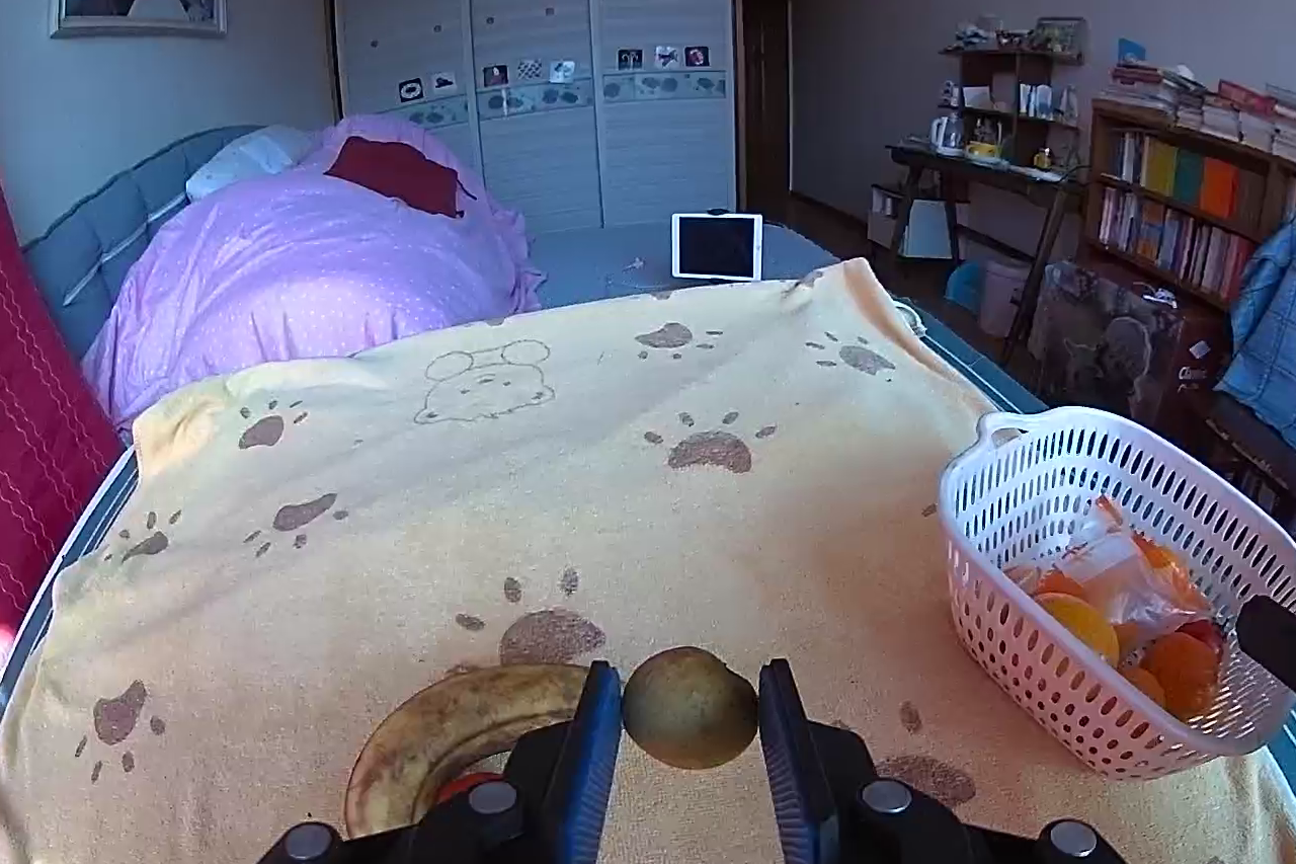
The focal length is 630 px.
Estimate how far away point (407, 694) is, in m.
0.231
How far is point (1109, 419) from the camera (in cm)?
25.9
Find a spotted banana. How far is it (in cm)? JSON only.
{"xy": [468, 728], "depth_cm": 19.7}
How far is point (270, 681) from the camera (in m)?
0.228
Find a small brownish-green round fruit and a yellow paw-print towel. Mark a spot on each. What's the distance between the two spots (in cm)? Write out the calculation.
Small brownish-green round fruit: pixel (691, 708), depth ≈ 12.2 cm
Yellow paw-print towel: pixel (493, 480), depth ≈ 32.7 cm
Gap across the image ≈ 12.2 cm
Depth gap = 32.7 − 12.2 = 20.5 cm
Straight-line distance = √(gap across the image² + depth gap²) = √(12.2² + 20.5²) = 23.9 cm
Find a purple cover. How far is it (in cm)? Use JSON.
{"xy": [311, 288], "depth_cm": 83.3}
